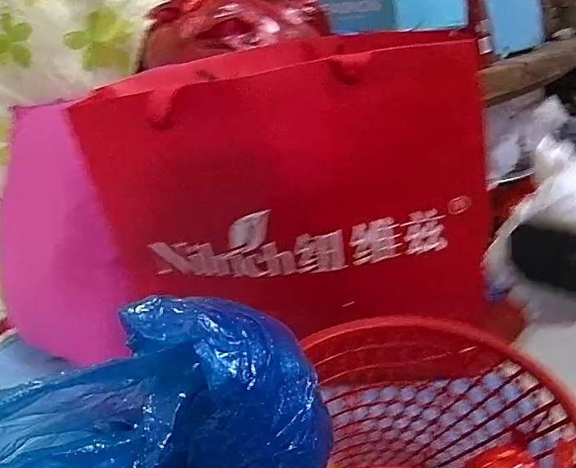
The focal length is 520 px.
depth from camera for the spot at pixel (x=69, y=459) Approx. 7.9cm
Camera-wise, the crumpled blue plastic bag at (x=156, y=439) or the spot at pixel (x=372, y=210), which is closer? The crumpled blue plastic bag at (x=156, y=439)
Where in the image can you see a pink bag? (x=47, y=270)
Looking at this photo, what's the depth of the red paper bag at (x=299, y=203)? Approx. 40.0cm
